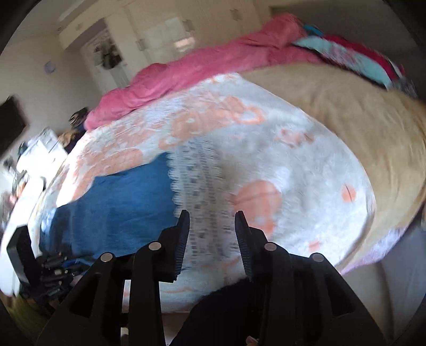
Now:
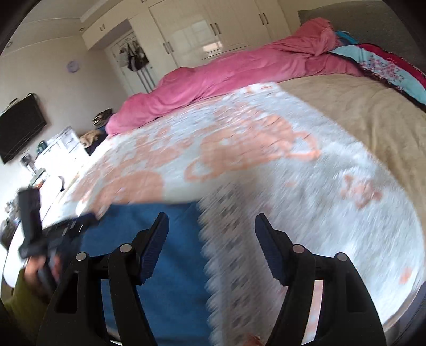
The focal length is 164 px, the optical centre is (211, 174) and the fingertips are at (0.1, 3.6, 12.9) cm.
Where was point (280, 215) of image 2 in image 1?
[227, 155]
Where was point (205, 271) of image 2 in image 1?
[173, 200]
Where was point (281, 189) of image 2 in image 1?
[229, 141]
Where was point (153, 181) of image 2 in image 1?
[133, 154]
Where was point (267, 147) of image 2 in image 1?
[223, 119]
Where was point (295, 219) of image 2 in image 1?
[238, 156]
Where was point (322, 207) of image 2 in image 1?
[260, 148]
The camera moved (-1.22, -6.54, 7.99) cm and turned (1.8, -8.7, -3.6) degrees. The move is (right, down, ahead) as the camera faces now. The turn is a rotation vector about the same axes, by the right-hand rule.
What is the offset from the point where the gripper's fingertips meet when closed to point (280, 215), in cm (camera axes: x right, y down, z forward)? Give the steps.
Same point in image 1: (227, 155)
Lens distortion: too large to triangulate
Depth ≈ 17.2 cm
Right of the camera ≈ 7.9 cm
Down from the camera ≈ 4.7 cm
Offset = (right, down, depth) - fingertips = (7.9, 4.7, 17.2) - (0.1, 3.6, 12.9) = (7.8, 1.1, 4.3) cm
Between the fingers? no
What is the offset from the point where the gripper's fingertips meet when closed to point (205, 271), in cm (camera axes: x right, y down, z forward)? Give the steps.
Same point in image 1: (173, 200)
Lens distortion: too large to triangulate
Depth ≈ 15.0 cm
Right of the camera ≈ -0.7 cm
Down from the camera ≈ 10.1 cm
Offset = (right, down, depth) - fingertips = (-0.7, 10.1, 15.0) - (0.1, 3.6, 12.9) = (-0.8, 6.5, 2.1) cm
Between the fingers? no
